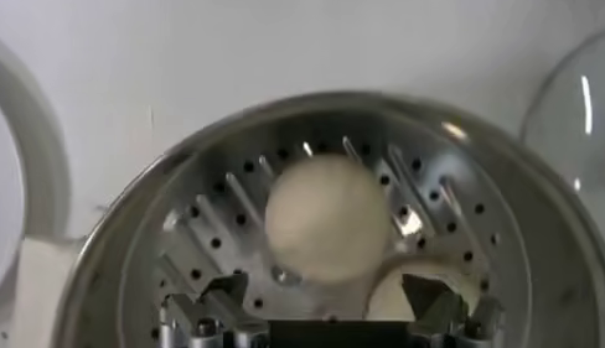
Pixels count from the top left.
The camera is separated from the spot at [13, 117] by 15 inches.
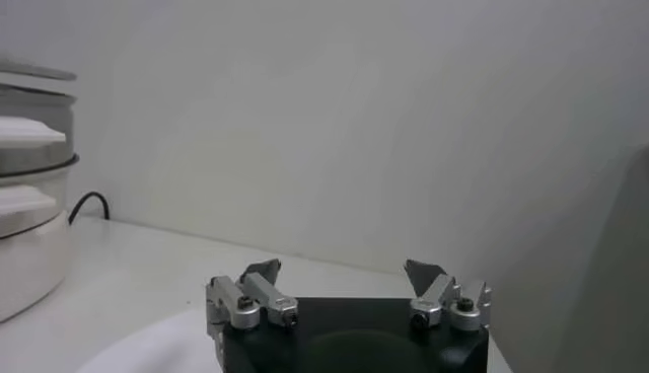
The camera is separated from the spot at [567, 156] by 21 inches.
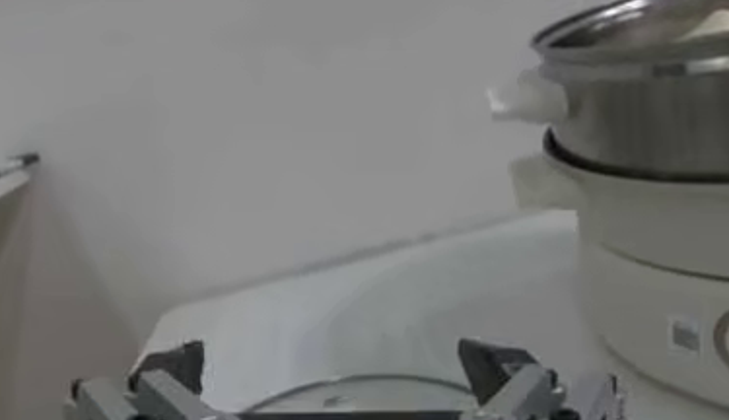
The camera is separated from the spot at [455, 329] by 22 inches.
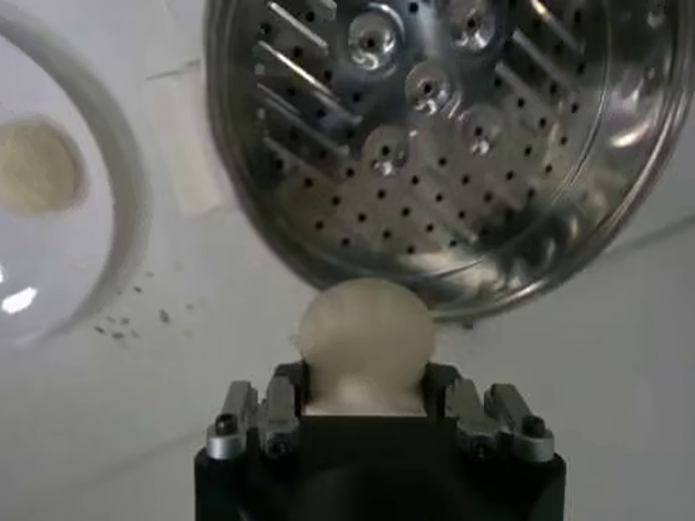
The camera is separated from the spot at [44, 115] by 16 inches.
